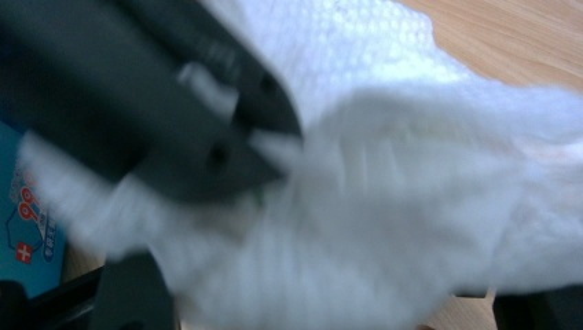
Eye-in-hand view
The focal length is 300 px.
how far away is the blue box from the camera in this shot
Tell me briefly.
It's about 0.105 m away.
